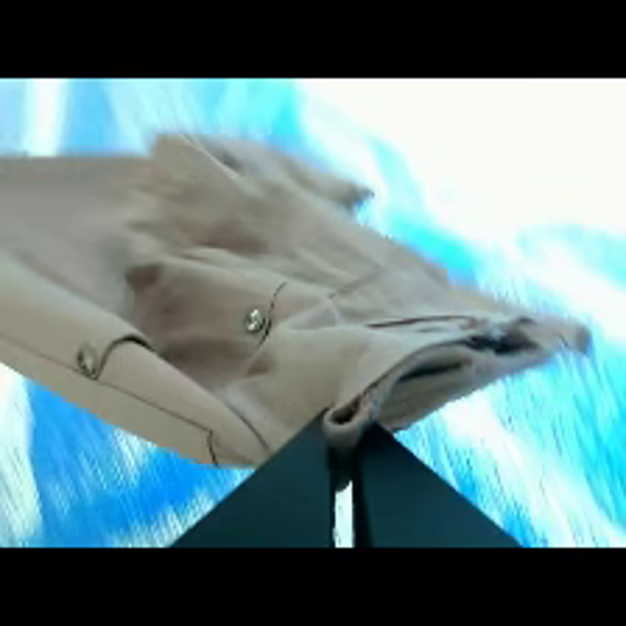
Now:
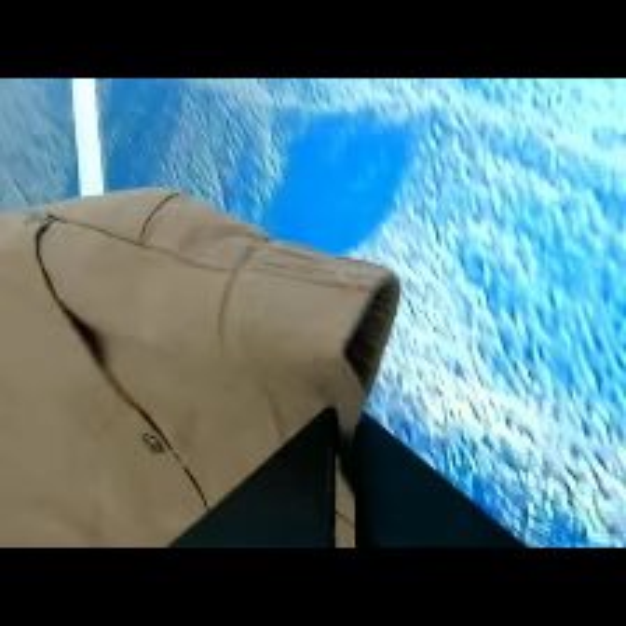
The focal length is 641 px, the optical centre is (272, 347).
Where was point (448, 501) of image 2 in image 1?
on the gripper
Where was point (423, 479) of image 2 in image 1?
on the gripper
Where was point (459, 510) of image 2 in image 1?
on the gripper
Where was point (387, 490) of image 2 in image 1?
on the gripper
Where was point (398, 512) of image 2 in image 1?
on the gripper
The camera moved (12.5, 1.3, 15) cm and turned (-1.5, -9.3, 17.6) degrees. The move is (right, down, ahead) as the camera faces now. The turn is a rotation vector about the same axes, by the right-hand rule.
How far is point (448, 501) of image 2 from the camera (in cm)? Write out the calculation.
Match in image 1: it moves with the camera, so can't triangulate
Depth by eye ≈ 11.3 cm
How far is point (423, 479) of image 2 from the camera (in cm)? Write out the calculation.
Match in image 1: it moves with the camera, so can't triangulate
Depth by eye ≈ 12.2 cm
